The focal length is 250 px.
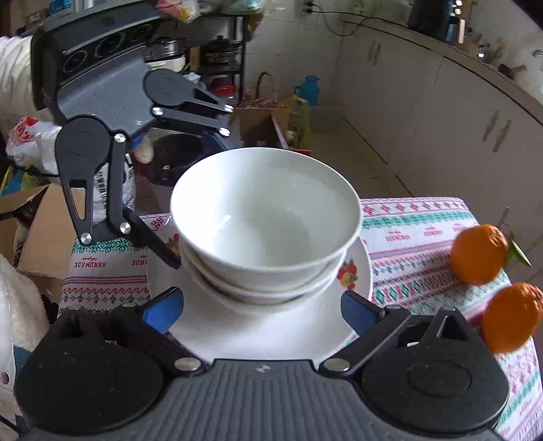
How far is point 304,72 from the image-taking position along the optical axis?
1448 millimetres

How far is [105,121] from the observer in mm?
140

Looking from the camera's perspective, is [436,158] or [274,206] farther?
[436,158]

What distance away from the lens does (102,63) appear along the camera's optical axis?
120 mm

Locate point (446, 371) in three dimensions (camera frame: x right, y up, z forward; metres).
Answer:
(0.044, -0.033, 0.042)

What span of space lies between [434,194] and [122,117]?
3.832ft

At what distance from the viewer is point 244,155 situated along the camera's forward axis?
0.18 metres

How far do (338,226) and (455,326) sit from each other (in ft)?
0.31

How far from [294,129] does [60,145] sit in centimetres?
118.0

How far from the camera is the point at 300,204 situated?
175mm

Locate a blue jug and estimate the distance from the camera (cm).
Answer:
[310, 89], 136.2 cm

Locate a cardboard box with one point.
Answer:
[37, 227]

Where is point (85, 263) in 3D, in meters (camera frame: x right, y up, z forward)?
(-0.191, -0.033, 0.221)

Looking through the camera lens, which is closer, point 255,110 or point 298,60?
point 255,110

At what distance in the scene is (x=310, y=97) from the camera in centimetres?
140.0

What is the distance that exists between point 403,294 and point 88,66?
34.3cm

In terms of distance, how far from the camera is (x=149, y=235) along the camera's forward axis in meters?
0.16

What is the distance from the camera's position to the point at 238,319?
0.19 m

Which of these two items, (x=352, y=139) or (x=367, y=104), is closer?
(x=367, y=104)
